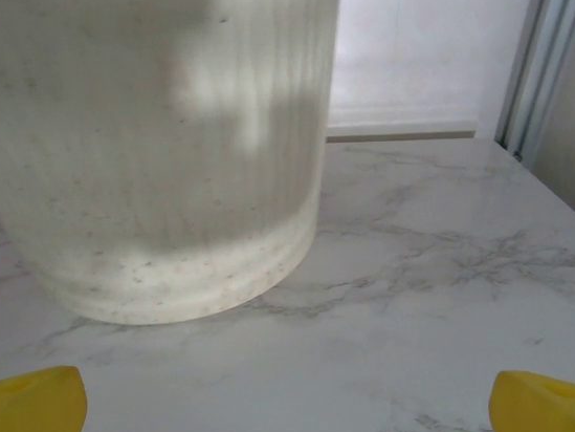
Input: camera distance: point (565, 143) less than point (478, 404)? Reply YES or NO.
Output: NO.
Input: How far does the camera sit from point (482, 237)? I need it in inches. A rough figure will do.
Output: 12 inches.
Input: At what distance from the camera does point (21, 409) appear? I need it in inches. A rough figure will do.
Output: 3 inches.
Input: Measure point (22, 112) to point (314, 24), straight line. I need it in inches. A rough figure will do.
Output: 5 inches.
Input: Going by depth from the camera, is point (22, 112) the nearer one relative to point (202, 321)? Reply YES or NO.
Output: YES.
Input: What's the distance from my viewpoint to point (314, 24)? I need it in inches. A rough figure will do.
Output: 8 inches.
